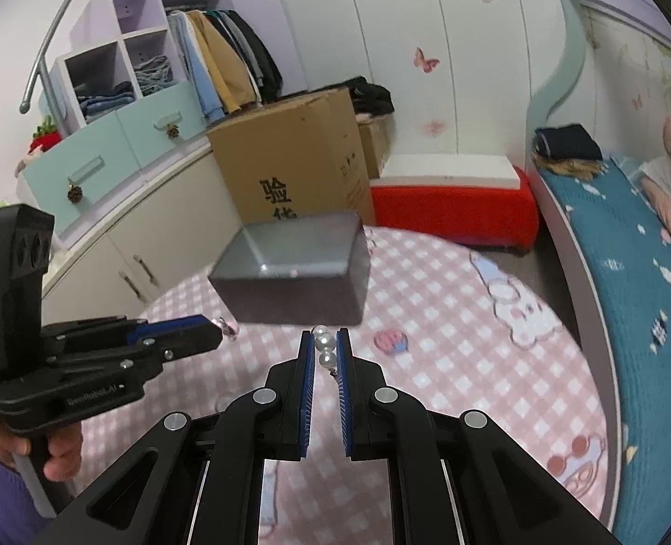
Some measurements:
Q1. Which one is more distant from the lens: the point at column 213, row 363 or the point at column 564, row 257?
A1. point at column 564, row 257

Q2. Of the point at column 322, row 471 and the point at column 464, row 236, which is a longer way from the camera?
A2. point at column 464, row 236

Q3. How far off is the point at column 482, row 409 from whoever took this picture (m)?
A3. 0.178

